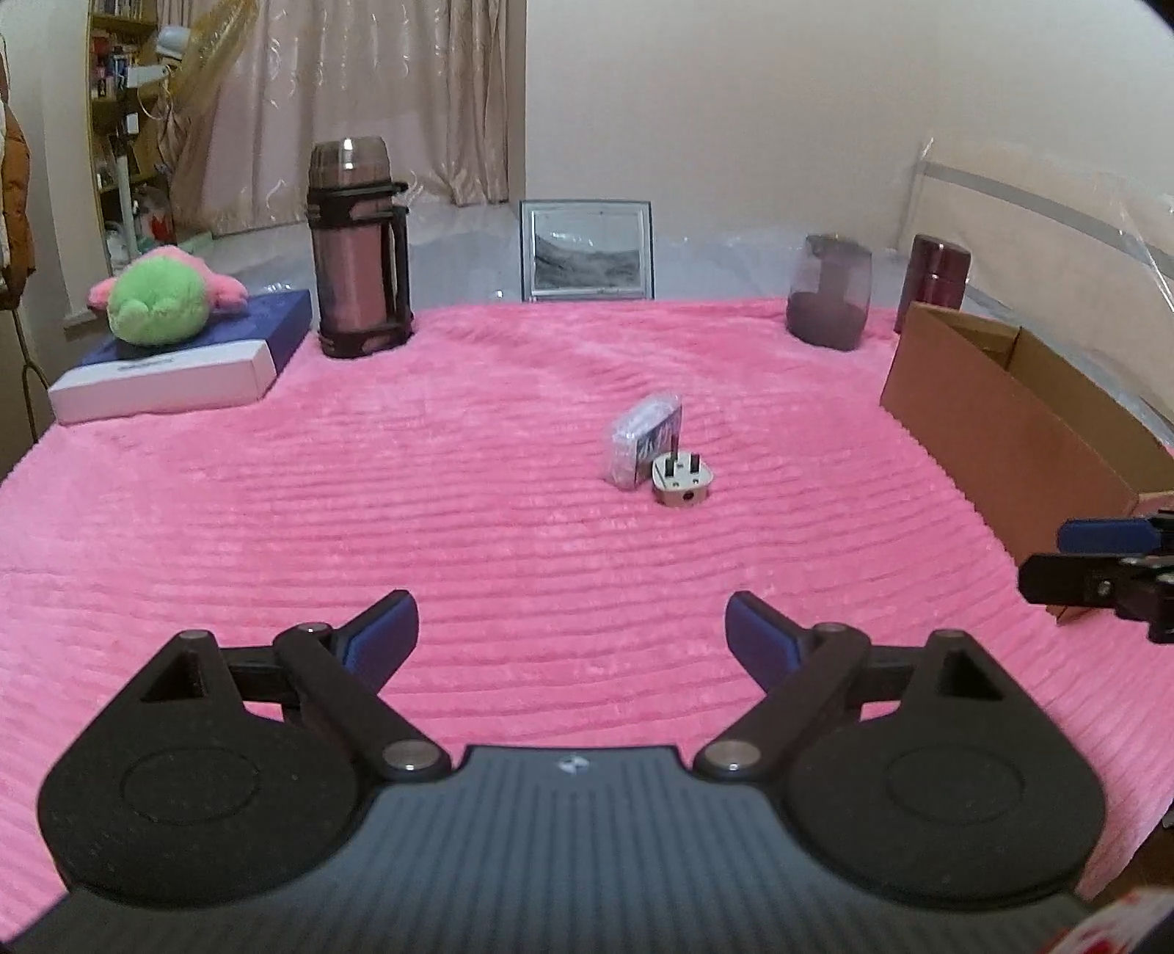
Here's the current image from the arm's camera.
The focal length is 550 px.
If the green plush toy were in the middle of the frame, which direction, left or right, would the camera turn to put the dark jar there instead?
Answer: right
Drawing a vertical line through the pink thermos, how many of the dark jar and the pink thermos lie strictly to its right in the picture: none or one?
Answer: one
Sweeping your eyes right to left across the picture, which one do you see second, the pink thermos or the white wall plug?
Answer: the pink thermos
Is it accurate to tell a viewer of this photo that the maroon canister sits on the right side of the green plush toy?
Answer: yes
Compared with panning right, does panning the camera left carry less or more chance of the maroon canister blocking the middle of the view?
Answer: less
